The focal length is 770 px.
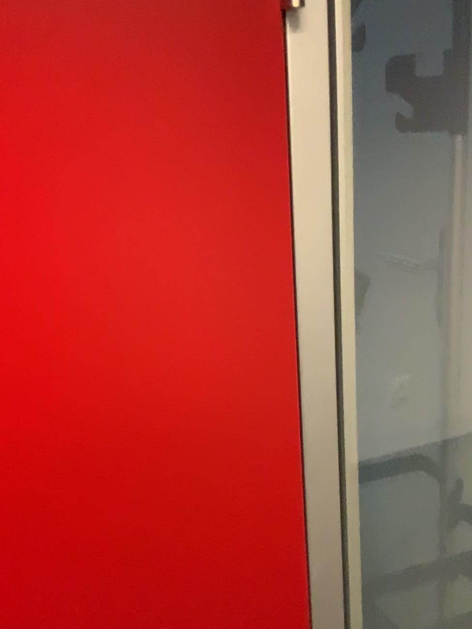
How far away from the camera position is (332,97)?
868 mm

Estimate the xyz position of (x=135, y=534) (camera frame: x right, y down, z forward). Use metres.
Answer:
(-0.12, 0.26, 0.90)

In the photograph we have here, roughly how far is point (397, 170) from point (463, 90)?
1.20ft

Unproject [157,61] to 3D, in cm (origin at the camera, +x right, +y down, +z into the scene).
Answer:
(-8, -25, 79)

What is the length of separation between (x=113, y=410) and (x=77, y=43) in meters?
0.38

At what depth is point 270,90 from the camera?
0.84 m

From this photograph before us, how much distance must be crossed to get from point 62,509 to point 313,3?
612mm

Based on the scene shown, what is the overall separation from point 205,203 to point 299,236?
0.41 ft

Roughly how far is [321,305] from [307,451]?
0.19 meters

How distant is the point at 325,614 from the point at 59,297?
1.90 ft

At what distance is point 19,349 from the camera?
797mm

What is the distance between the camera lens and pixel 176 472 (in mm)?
904

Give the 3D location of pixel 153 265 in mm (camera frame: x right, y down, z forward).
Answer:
(-89, -53, 835)

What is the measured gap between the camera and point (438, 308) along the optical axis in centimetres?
173

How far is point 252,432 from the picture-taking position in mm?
933

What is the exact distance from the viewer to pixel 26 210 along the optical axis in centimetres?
77

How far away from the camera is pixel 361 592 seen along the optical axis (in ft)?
6.92

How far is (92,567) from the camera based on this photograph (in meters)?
0.89
